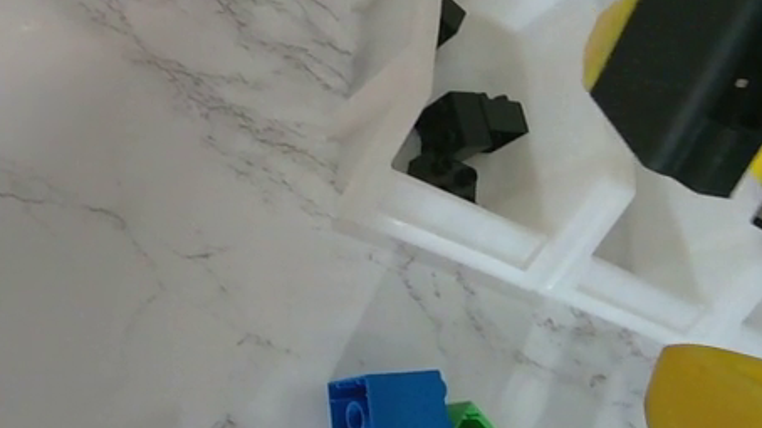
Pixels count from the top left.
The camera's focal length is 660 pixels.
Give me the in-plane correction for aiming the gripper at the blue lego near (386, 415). right: 3 centimeters, down: 14 centimeters
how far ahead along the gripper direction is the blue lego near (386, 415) 11 centimeters
